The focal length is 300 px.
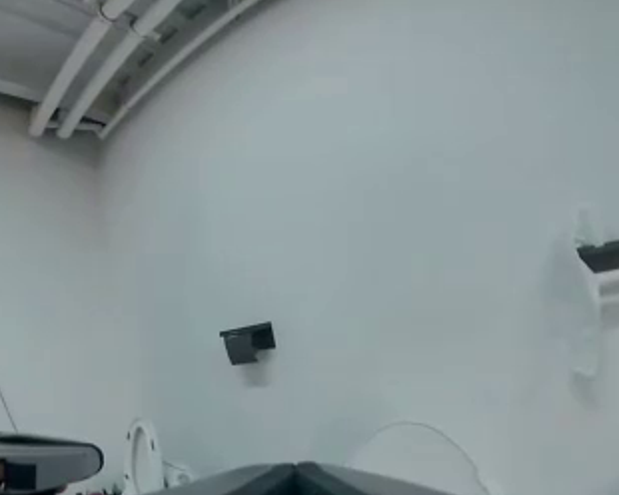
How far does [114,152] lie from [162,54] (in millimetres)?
694

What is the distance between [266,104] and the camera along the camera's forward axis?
1234mm

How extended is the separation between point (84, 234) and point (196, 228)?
0.99 m

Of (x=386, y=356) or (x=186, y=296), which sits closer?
(x=386, y=356)

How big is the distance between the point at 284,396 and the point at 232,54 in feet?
5.16

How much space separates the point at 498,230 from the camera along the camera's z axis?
0.80m

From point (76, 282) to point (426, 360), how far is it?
6.234 feet

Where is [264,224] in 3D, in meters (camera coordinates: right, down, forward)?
(-0.170, -0.090, 1.160)

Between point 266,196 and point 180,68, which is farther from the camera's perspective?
point 180,68

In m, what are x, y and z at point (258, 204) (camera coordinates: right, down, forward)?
(-0.197, -0.171, 1.187)

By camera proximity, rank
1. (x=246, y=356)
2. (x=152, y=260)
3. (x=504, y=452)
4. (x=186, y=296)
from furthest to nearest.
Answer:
(x=152, y=260) > (x=186, y=296) > (x=246, y=356) > (x=504, y=452)

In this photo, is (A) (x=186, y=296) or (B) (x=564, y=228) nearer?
(B) (x=564, y=228)

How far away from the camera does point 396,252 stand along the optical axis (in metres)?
0.92

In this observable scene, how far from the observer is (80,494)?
0.96 metres

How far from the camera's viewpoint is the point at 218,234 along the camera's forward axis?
4.165 ft

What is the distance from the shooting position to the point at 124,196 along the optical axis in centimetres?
168.2

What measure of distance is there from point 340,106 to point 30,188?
6.014ft

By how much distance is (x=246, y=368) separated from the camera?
1.12 m

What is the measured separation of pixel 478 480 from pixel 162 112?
2.04 meters

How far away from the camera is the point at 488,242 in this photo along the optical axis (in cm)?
80.3

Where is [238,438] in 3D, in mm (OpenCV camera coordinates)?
(-304, 809, 1098)

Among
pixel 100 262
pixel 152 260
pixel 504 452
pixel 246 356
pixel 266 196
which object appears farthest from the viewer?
pixel 100 262

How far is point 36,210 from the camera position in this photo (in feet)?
4.78
